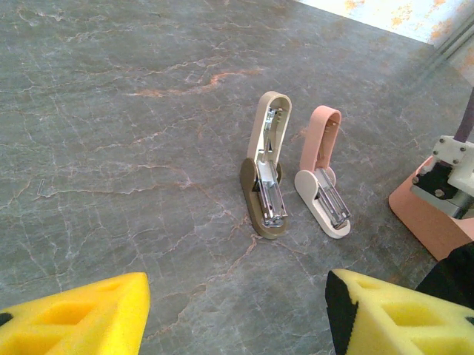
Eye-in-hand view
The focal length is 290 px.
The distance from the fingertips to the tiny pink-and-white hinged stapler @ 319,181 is 18.1 cm.
